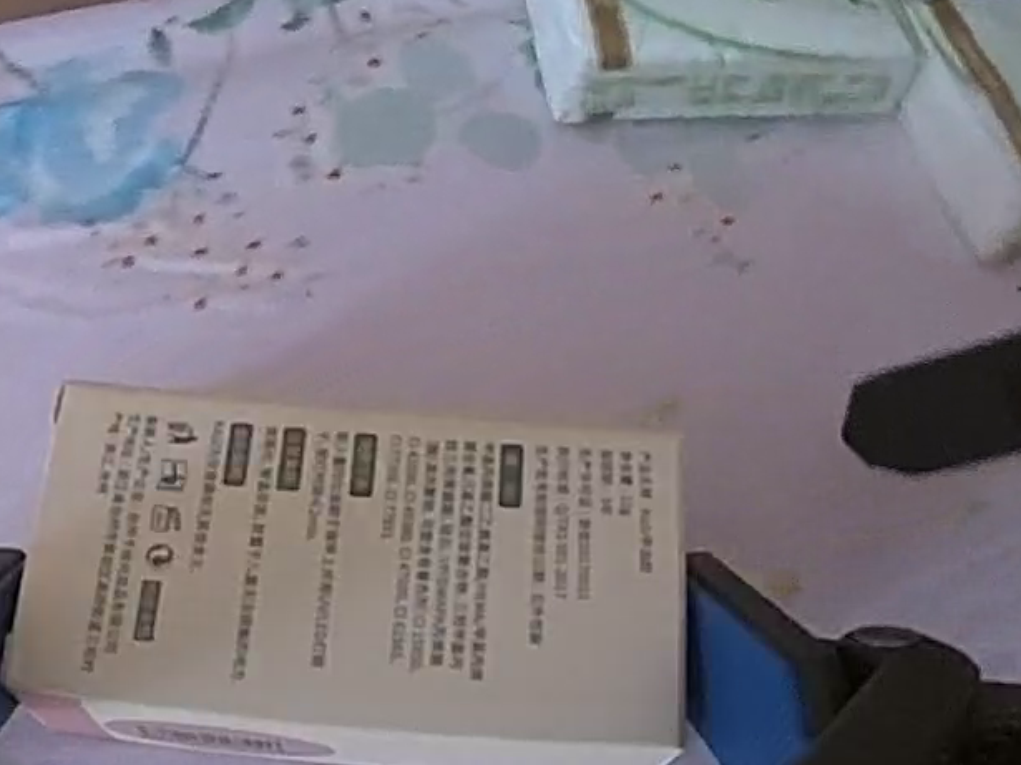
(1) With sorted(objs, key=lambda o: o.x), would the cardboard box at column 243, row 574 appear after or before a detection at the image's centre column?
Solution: before
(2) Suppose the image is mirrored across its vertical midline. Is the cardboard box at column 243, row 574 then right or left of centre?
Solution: right
